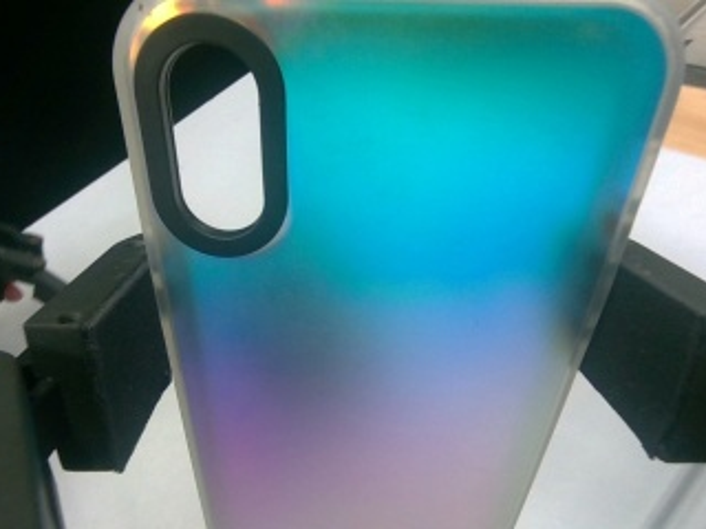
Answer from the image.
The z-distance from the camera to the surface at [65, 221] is 49.7 centimeters.
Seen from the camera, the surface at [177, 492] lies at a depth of 27.1 centimeters.
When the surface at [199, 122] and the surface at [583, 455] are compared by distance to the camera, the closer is the surface at [583, 455].
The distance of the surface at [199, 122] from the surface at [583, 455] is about 50.2 centimeters.
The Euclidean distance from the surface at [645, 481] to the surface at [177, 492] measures 23.9 centimeters.
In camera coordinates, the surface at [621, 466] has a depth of 22.2 centimeters.
